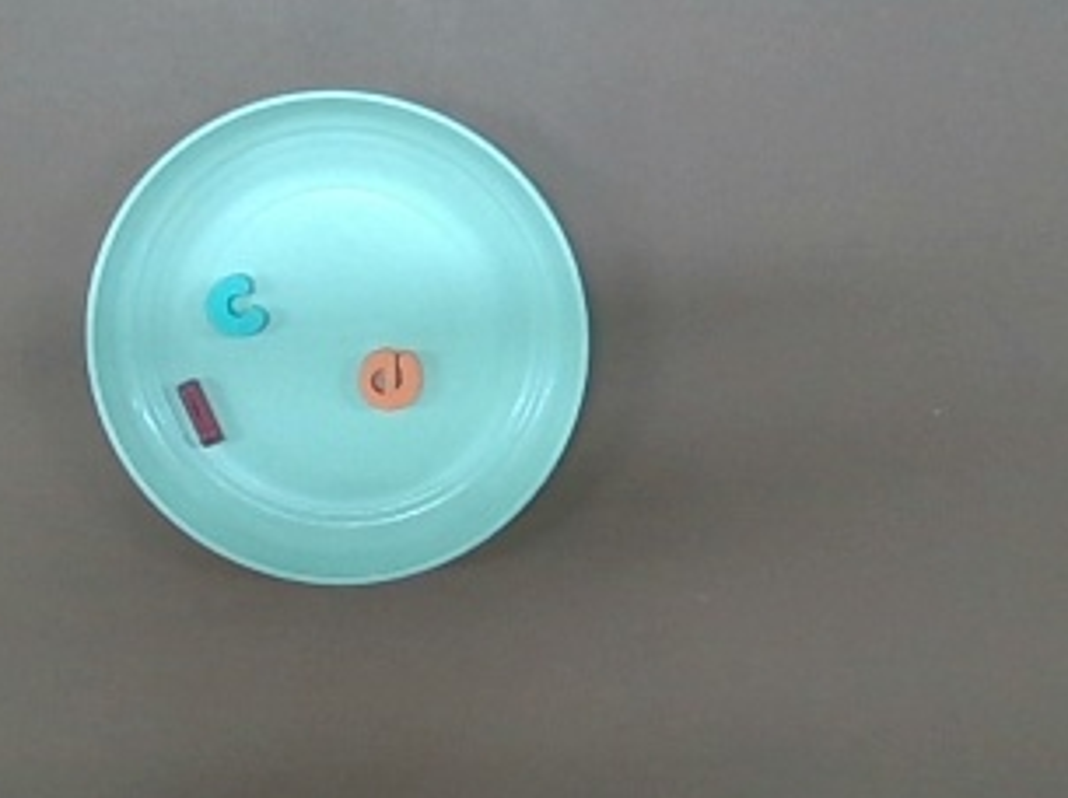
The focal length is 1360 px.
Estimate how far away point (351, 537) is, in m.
0.557
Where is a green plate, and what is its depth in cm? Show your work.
Position in the image: (411, 271)
Edges: (89, 337), (586, 337)
Size in the image = 586 - 89 = 497 px
Real size ≈ 19.7 cm
Distance = focal length × real size / size in the image = 1360 × 19.7 / 497 = 53.9 cm
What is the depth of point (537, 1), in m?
0.534
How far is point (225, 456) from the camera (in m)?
0.560
